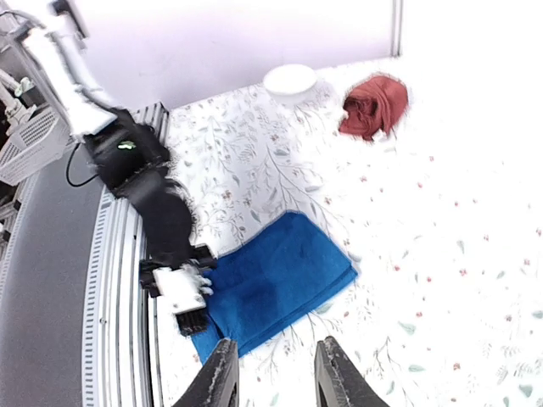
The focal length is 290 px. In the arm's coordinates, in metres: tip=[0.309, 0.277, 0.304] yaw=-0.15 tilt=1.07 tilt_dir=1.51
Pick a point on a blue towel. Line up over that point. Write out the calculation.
Blue towel: at (280, 275)
Where the gripper would land: (313, 370)
Gap right in the picture: about -0.040 m
Gap up in the picture: about 0.141 m
Picture right, in the arm's axes = (cos(yaw), sin(yaw)) = (cos(-0.15), sin(-0.15)) = (0.989, -0.149)
Picture up, in the arm's axes = (-sin(yaw), cos(yaw)) = (0.149, 0.989)
Move = gap right * picture right + gap up * picture up = -0.040 * (0.989, -0.149) + 0.141 * (0.149, 0.989) = (-0.019, 0.145) m
New position = tip + move = (0.309, 0.277) + (-0.019, 0.145) = (0.290, 0.422) m
Distance to move = sqrt((-0.019)^2 + 0.145^2) = 0.146 m
Lined up already (within 0.02 m)? 0.146 >= 0.02, so no
